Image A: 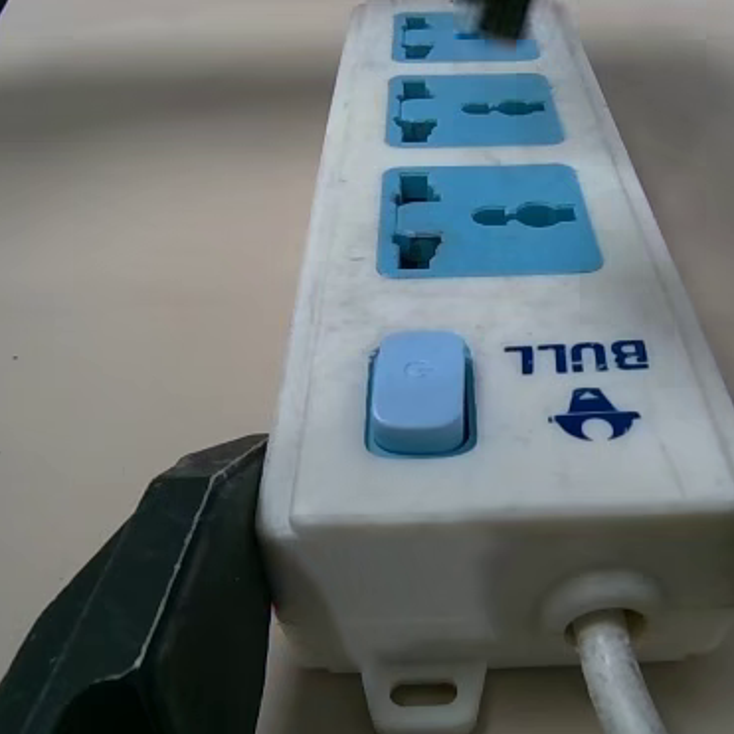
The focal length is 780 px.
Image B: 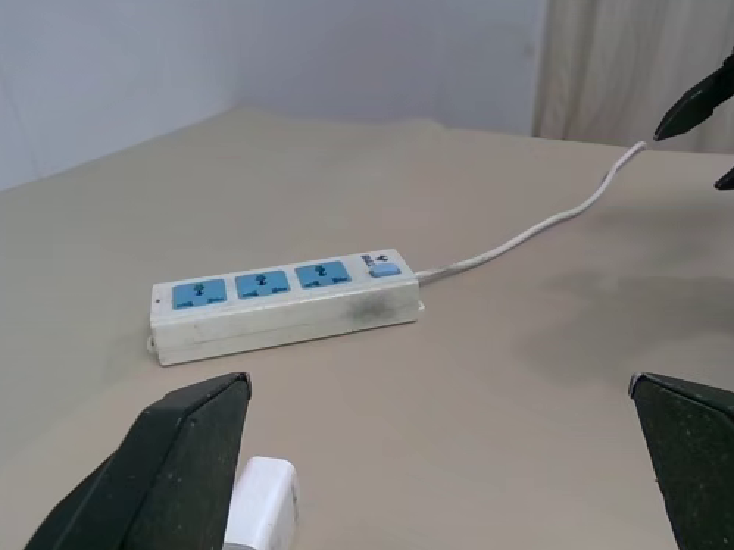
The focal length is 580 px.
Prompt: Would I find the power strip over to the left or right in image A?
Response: right

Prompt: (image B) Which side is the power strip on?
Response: left

